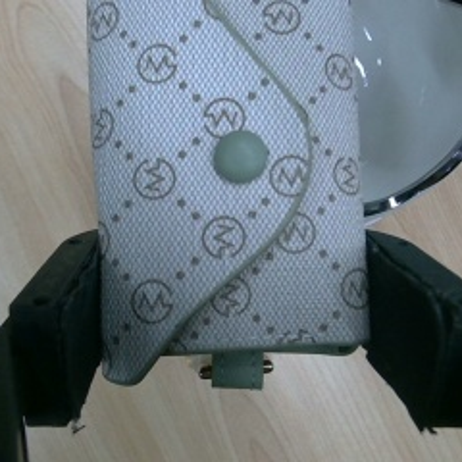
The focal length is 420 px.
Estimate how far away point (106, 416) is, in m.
0.221
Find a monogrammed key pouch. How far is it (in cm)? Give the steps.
Pixel: (228, 174)
Endpoints: (98, 193), (359, 179)
Apparent size = sqrt((359 - 98)^2 + (193 - 179)^2) = 261 px
Actual size: about 5.4 cm
Depth = focal length * actual size / apparent size = 420 * 5.4 / 261 = 8.7 cm
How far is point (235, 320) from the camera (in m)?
0.083
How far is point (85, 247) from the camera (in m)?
0.089
